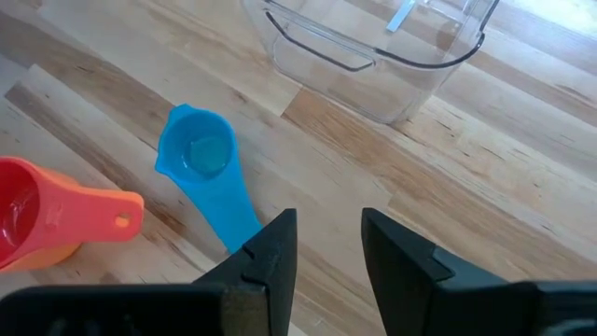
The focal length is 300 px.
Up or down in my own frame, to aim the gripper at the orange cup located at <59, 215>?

Down

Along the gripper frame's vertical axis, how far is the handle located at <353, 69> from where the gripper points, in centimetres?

Up 4.8 centimetres

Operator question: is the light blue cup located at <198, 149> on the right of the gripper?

No

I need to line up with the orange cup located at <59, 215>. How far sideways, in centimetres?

Left 17.9 centimetres

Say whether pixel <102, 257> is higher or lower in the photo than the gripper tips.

Lower

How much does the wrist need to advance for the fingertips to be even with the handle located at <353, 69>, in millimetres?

108 millimetres

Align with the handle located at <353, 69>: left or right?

Right

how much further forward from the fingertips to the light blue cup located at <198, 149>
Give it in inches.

5.9 inches

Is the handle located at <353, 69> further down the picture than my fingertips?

No

